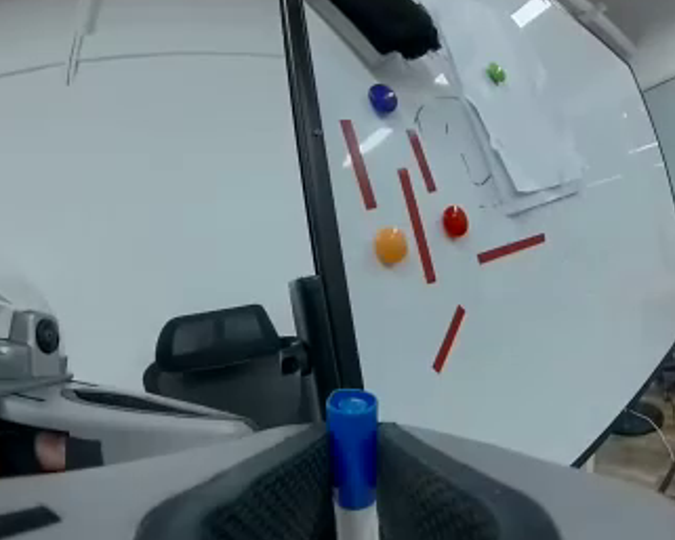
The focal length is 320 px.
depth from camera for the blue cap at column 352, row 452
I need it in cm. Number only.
10.2
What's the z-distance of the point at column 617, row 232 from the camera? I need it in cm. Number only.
45.0
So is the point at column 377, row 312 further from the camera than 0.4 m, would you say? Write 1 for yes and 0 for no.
0
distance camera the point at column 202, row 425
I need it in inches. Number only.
4.4
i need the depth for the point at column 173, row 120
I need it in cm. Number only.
106.1
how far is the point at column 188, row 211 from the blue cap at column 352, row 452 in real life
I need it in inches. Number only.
43.5
